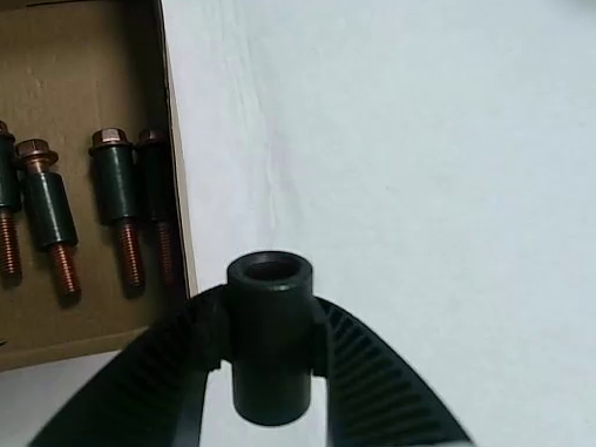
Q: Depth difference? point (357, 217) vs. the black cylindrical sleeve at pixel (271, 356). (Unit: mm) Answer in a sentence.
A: Measured from the camera, point (357, 217) sits behind the black cylindrical sleeve at pixel (271, 356) by 127 mm.
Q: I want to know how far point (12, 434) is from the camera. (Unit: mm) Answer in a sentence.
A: Relative to the camera, point (12, 434) sits at a depth of 231 mm.
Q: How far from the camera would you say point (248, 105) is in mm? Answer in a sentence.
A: From where the picture was taken, point (248, 105) is about 262 mm away.
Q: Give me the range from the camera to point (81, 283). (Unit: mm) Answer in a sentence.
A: The z-distance from the camera to point (81, 283) is 240 mm.
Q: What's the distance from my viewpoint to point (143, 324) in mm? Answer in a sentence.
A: Along the camera's viewing axis, point (143, 324) is 236 mm out.
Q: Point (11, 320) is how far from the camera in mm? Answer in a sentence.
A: The camera sees point (11, 320) at a depth of 236 mm.
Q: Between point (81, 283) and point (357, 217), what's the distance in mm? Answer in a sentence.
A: The real-world distance between point (81, 283) and point (357, 217) is approximately 131 mm.
